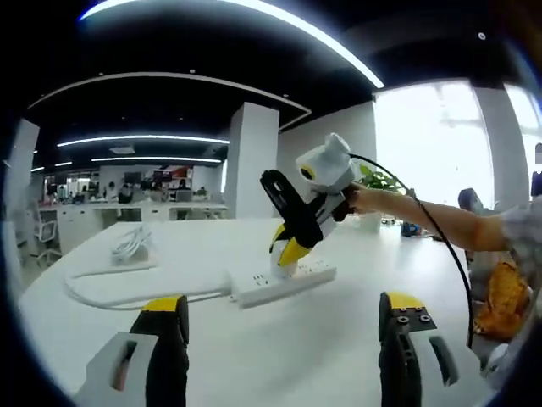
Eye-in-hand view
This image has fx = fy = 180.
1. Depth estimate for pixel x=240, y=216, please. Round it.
around 2.8 metres
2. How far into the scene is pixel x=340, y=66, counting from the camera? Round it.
around 1.8 metres
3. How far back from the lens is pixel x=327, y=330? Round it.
around 0.2 metres
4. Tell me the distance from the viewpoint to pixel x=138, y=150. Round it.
around 3.9 metres
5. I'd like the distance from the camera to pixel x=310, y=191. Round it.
around 0.3 metres
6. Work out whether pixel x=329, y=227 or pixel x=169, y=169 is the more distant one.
pixel x=169, y=169
